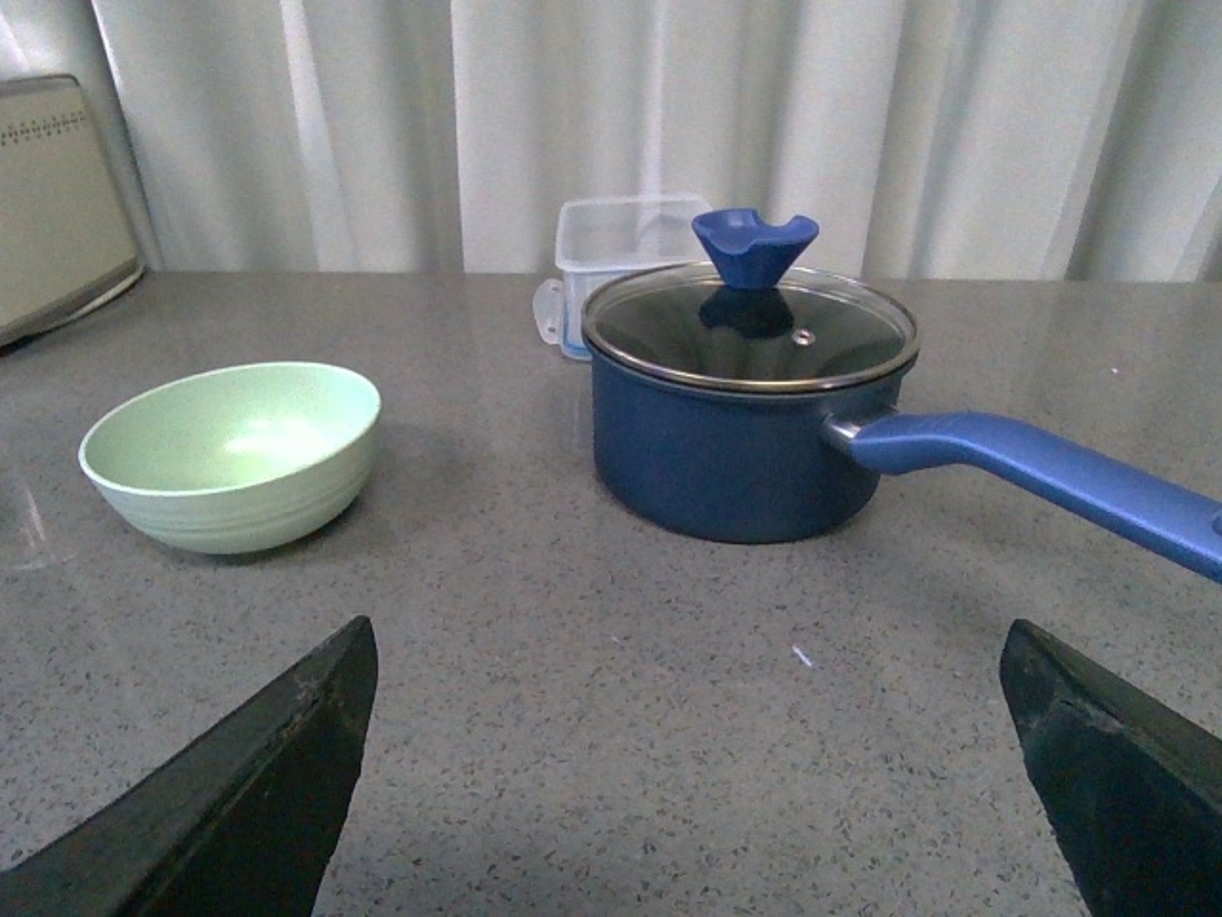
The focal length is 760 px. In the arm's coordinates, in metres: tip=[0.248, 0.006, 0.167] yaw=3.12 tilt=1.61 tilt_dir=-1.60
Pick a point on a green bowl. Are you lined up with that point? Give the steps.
Green bowl: at (235, 459)
Going straight down, the gripper lands: below the image
Offset right in the image ~ -0.215 m
Offset up in the image ~ 0.285 m
Image right, in the arm's axes = (cos(yaw), sin(yaw)) = (cos(3.12), sin(3.12)) = (-1.000, 0.022)
Image up, in the arm's axes = (-sin(yaw), cos(yaw)) = (-0.022, -1.000)
Move = offset right * image right + offset up * image up = -0.215 * (-1.000, 0.022) + 0.285 * (-0.022, -1.000) = (0.209, -0.290) m
New position = tip + move = (0.248, 0.006) + (0.209, -0.290) = (0.457, -0.284) m
Distance to move = sqrt(0.209**2 + (-0.290)**2) = 0.357 m
Lined up (within 0.02 m)? 0.357 >= 0.02, so no
